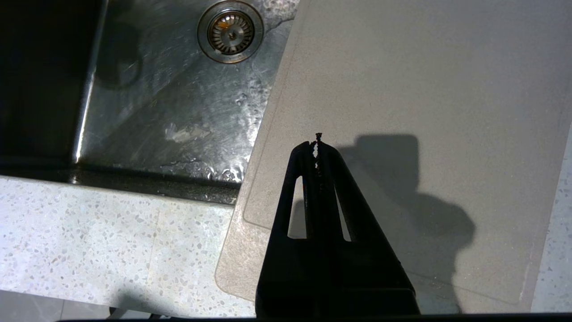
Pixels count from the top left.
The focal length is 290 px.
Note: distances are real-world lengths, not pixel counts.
Prompt: Checking: how far is the spot at [94, 230] from the spot at [98, 93]?
Response: around 32.4 cm

Prompt: What's the depth to the spot at [353, 150]?
Response: around 23.7 cm

Prompt: Can you tell if the spot at [541, 235] is more than 38 cm away from the camera? Write 1 for yes and 0 for no.
Response: 0

Prompt: Find the distance between the spot at [541, 235] and the spot at [353, 150].
Response: around 16.3 cm

Prompt: If I'm looking through this camera, how far away is the spot at [197, 235]?
Response: around 24.0 cm

Prompt: Estimate depth: the spot at [94, 230].
Response: around 24.5 cm

